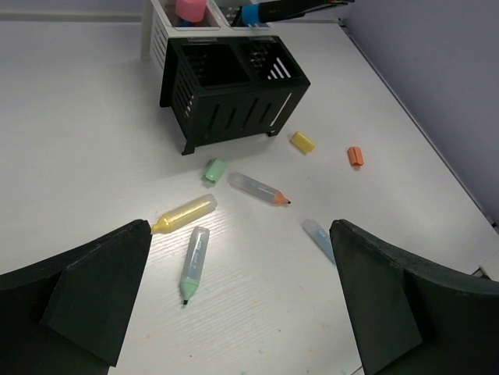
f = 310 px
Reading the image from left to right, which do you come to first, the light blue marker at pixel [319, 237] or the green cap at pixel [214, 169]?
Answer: The green cap
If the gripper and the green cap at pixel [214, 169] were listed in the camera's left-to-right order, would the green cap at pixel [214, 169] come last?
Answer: No
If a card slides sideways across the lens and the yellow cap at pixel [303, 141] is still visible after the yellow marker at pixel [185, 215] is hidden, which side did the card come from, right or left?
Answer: Left
